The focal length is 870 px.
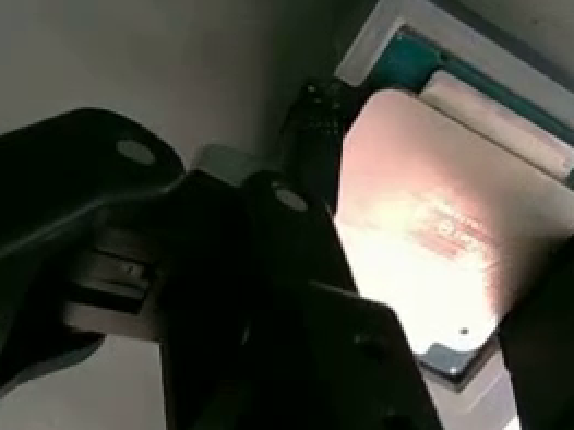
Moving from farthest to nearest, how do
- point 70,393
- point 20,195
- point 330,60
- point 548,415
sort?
point 70,393
point 330,60
point 548,415
point 20,195

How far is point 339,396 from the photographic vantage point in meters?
0.077

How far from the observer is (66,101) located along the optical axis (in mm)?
158

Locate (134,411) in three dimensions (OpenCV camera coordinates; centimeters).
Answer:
(-3.3, 4.3, 19.3)

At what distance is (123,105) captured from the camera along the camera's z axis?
15.7 centimetres

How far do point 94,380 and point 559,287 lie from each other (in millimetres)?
102

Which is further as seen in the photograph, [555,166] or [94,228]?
[555,166]

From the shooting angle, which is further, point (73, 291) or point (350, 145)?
point (350, 145)

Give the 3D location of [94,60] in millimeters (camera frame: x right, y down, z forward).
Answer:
(-32, -26, 154)

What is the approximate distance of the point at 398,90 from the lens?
134 millimetres

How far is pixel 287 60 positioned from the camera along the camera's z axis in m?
0.149

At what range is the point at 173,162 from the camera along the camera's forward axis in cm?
11.2

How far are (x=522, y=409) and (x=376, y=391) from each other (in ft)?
0.213

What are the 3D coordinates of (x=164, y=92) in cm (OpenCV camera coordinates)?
(-2.1, -2.1, 15.5)

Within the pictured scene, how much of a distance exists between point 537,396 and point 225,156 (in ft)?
0.201

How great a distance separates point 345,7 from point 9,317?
7.6 cm

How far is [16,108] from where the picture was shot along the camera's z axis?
160mm

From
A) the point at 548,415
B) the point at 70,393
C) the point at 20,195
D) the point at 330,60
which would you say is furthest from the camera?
the point at 70,393

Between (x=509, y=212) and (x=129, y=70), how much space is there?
69mm

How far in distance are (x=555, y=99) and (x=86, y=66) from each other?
7.9 cm

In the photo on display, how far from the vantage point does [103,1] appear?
5.84 inches

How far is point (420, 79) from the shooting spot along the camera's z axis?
0.136 metres
